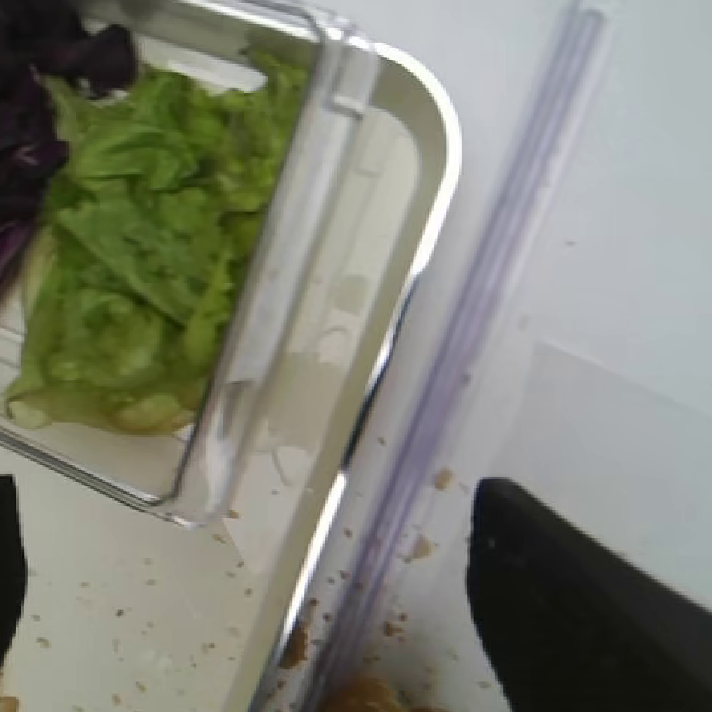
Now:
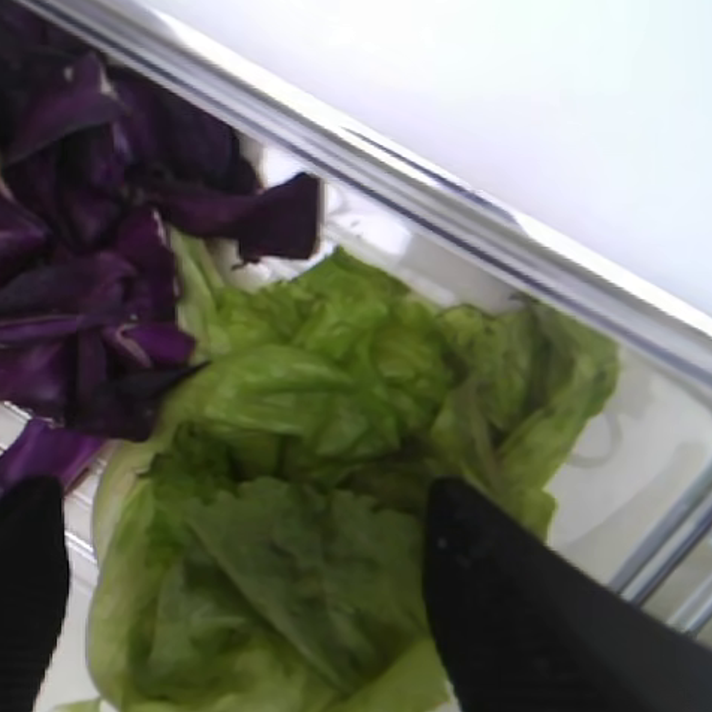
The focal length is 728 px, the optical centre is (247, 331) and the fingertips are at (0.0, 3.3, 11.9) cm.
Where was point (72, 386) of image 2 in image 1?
out of view
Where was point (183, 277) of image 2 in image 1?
[55, 103]
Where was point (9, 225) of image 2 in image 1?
out of view
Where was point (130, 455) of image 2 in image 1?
[39, 241]
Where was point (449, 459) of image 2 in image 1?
[227, 165]
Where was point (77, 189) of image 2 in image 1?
out of view
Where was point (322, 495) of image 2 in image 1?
[151, 198]
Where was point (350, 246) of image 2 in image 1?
[155, 66]
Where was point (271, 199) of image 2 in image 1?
[101, 40]
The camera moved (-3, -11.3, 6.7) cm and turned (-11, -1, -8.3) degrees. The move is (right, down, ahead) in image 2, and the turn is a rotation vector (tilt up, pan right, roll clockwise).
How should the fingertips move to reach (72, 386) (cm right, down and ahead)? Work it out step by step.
Same point in image 1: out of view, so can't triangulate
Depth by eye ≈ 16.3 cm
Right of the camera = (x - centre x) · depth / focal length = (72 - 247) · 16.3 / 728 = -3.9 cm
Down from the camera = (y - centre y) · depth / focal length = (386 - 331) · 16.3 / 728 = 1.2 cm
From the fingertips = (right, down, depth) - fingertips = (-3.9, 1.2, 16.3) - (0.0, 3.3, 11.9) = (-3.9, -2.1, 4.4) cm
Between the fingers? no
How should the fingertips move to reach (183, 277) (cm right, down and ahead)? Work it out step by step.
Same point in image 1: (55, 103)
Lens distortion: small
Corrected for the turn = (55, 103) rotated by (11, 1, 8.3) degrees = (101, -88)
Disparity in y = -88 - 277 = -365 px
Pixels from centre = -88 - 331 = -419 px
Depth = (focal length · move down - pixels from centre · move ahead) / disparity = (728 · (-11.3) - (-419) · 6.7) / (-365) = (-8226.4 - (-2807.3)) / (-365) = -5419.1 / (-365) = 14.8 cm
Right of the camera = (x - centre x) · depth / focal length = (183 - 247) · 14.8 / 728 = -1.3 cm
Down from the camera = (y - centre y) · depth / focal length = (277 - 331) · 14.8 / 728 = -1.1 cm
From the fingertips = (right, down, depth) - fingertips = (-1.3, -1.1, 14.8) - (0.0, 3.3, 11.9) = (-1.3, -4.4, 2.9) cm
Between the fingers? no
